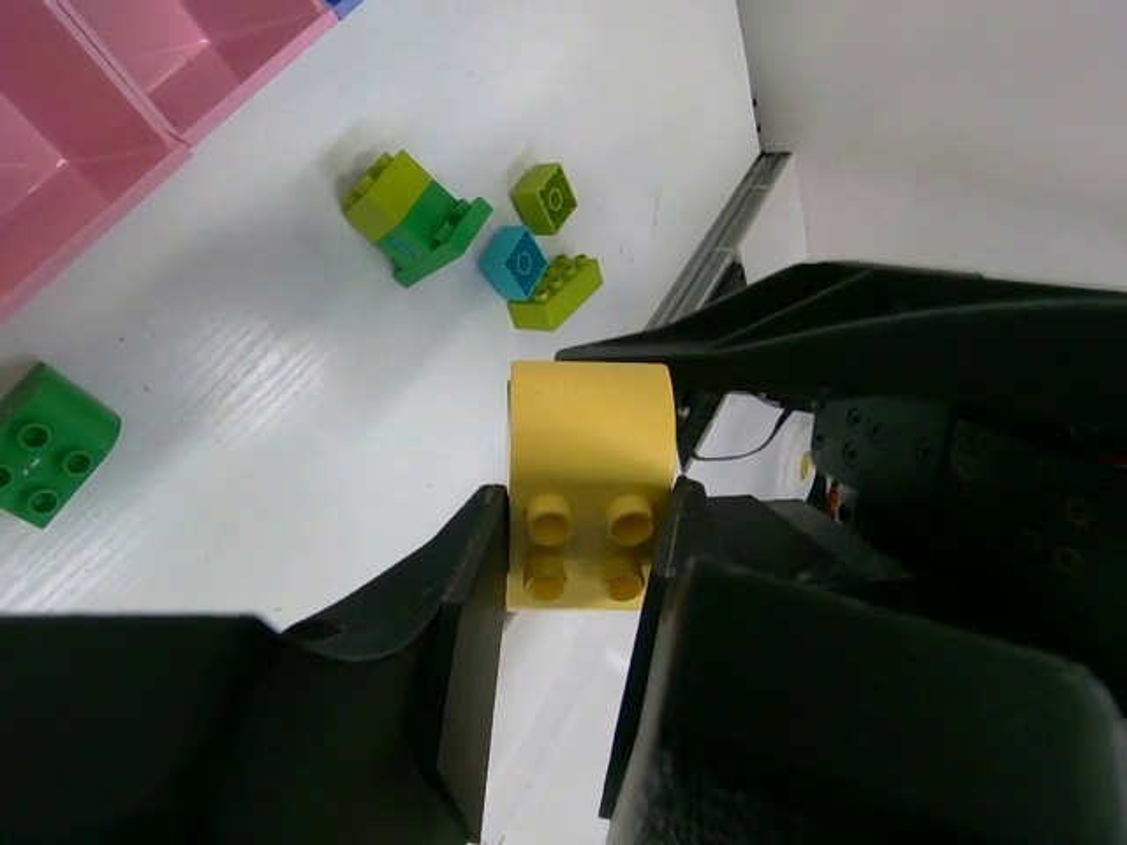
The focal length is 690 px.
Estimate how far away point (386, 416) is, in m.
0.37
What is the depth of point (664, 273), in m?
0.60
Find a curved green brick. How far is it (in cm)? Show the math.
Location: (569, 282)
Edge pixels: (519, 328), (594, 259)
Size in pixels = sqrt((594 - 519)^2 + (328 - 259)^2) = 102 px
Real size: about 6.8 cm
Depth = focal length * real size / size in pixels = 690 * 6.8 / 102 = 46.0 cm
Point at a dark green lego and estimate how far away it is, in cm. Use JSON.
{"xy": [441, 227], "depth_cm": 33.0}
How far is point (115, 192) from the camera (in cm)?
19.2
